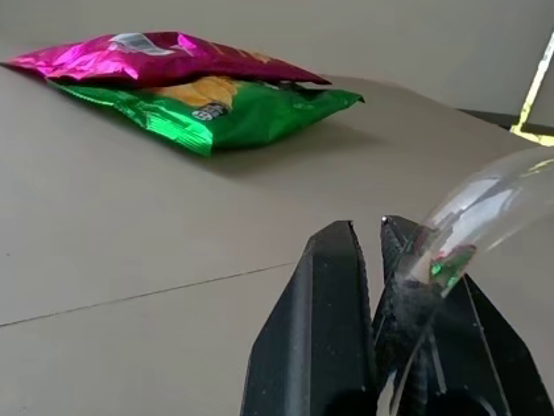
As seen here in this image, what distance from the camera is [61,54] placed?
39.7 cm

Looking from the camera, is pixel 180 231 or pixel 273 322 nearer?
pixel 273 322

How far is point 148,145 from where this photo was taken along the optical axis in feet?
1.053

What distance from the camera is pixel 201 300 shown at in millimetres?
190

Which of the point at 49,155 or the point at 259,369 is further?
the point at 49,155

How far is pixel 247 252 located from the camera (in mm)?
228

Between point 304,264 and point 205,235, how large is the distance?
0.159m

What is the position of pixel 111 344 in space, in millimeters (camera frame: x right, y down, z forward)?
(-50, 41, 161)

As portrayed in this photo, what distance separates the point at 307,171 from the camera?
1.130 feet

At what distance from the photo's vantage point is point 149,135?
0.340m

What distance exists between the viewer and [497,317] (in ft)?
0.224

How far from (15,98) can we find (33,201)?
0.508 feet

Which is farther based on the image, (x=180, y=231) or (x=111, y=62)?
(x=111, y=62)

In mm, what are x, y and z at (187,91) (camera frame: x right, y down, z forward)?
(-57, -76, 342)

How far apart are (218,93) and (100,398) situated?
0.782 feet

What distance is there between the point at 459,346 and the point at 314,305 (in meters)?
0.019

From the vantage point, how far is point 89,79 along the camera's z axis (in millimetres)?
357

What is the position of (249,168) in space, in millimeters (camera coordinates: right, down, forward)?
(-16, -25, 323)

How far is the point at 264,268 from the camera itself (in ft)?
0.723

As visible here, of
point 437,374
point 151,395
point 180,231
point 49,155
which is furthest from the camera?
point 49,155

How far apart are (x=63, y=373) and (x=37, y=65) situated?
31.6cm

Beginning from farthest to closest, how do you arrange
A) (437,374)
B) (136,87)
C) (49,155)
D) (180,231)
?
(136,87) > (49,155) > (180,231) > (437,374)

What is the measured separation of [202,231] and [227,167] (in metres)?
0.087
